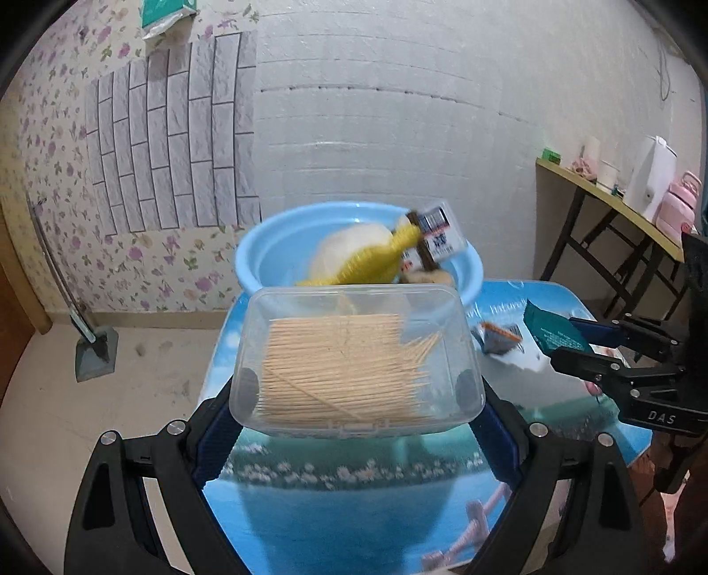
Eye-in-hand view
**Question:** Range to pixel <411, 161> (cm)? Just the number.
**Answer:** 68.7

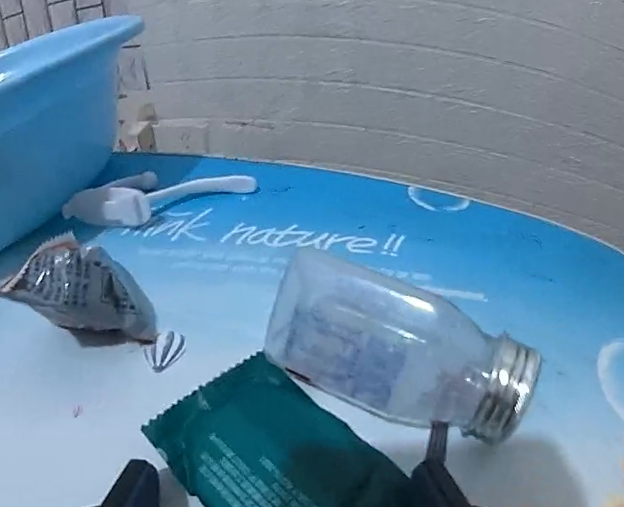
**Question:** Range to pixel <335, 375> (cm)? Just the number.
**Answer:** 12.6

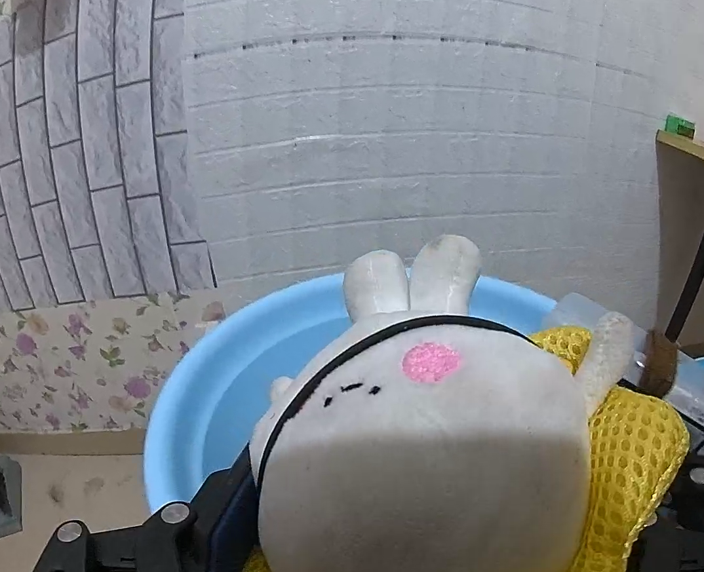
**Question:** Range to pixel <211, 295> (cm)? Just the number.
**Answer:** 70.8

